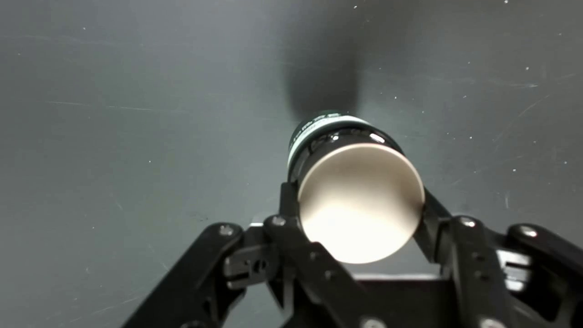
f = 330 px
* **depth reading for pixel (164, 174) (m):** 0.345
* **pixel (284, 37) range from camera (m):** 0.292
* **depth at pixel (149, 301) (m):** 0.085
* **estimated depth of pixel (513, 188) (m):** 0.331
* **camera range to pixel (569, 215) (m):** 0.339
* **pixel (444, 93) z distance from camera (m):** 0.302
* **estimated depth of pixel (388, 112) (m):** 0.310
